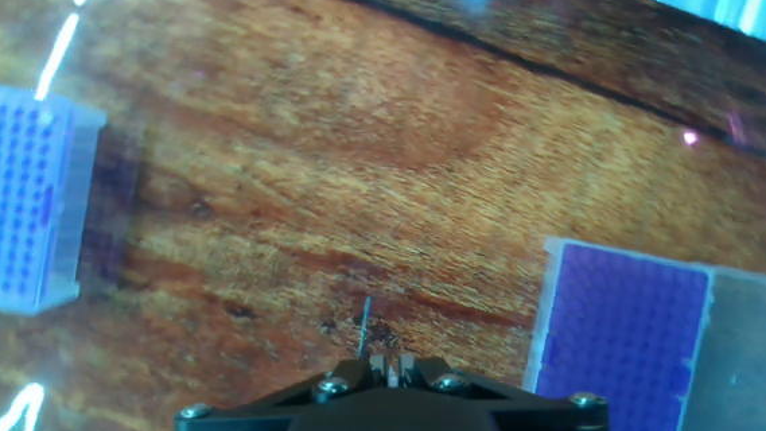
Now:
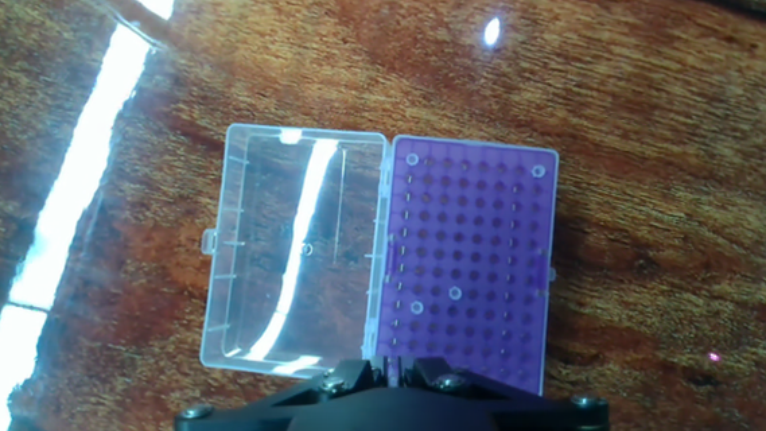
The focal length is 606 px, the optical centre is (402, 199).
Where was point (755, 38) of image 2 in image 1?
[321, 10]
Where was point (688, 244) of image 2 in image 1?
[241, 193]
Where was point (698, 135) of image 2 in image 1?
[259, 96]
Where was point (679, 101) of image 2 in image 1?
[244, 64]
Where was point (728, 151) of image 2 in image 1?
[287, 113]
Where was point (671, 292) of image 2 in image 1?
[221, 234]
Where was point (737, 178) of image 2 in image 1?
[292, 138]
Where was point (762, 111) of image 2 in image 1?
[321, 78]
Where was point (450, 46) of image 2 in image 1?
[41, 1]
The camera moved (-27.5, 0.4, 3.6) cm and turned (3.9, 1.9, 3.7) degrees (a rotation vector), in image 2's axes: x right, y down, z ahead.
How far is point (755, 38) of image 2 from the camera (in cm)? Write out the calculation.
Same point in image 1: (321, 10)
Lens distortion: small
With the camera's turn undone = (321, 10) rotated by (-3.9, -1.9, -3.7) degrees = (292, 60)
Shift in x = 292 - 755 = -463 px
Pixels from centre = 292 - 402 = -110 px
Depth = (focal length · move right - pixels from centre · move ahead) / shift = (606 · (-27.5) - (-110) · 3.6) / (-463) = (-16665 - (-396)) / (-463) = -16269 / (-463) = 35.1 cm
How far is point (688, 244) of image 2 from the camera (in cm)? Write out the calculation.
Same point in image 1: (241, 193)
Lens distortion: small
With the camera's turn undone = (241, 193) rotated by (-3.9, -1.9, -3.7) degrees = (220, 246)
Shift in x = 220 - 688 = -468 px
Pixels from centre = 220 - 402 = -182 px
Depth = (focal length · move right - pixels from centre · move ahead) / shift = (606 · (-27.5) - (-182) · 3.6) / (-468) = (-16665 - (-655.2)) / (-468) = -16009.8 / (-468) = 34.2 cm
